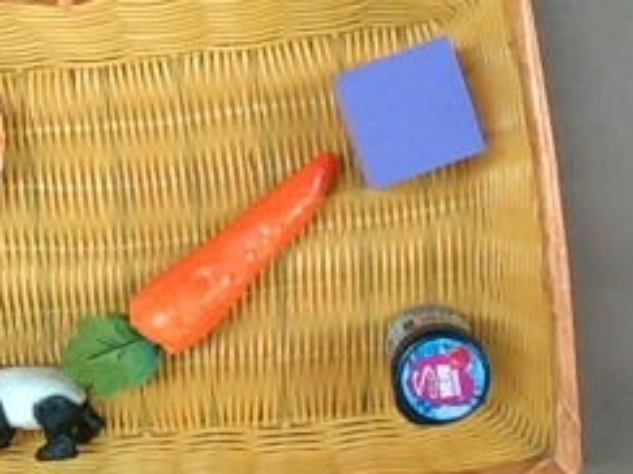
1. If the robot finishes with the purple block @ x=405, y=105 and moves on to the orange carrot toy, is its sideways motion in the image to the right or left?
left
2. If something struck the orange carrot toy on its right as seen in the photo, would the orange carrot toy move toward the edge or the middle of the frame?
the edge
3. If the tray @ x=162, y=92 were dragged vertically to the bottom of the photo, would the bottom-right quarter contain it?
no
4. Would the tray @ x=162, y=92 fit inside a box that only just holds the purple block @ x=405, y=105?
no
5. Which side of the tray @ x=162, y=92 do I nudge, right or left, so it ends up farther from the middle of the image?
right
